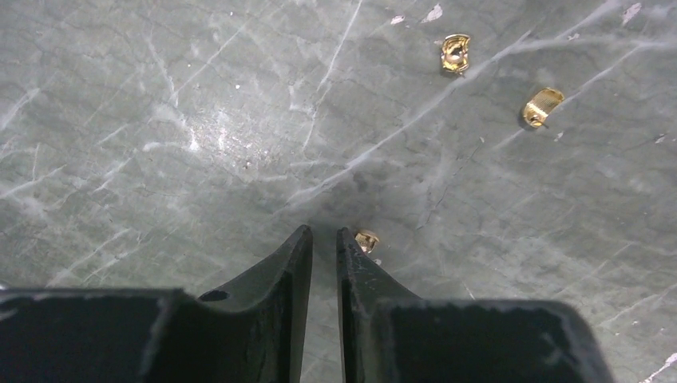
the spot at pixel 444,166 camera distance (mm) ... 140
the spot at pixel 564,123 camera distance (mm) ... 132
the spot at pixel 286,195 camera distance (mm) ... 148
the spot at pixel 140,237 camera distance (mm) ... 159
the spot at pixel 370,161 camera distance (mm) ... 141
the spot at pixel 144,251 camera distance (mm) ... 161
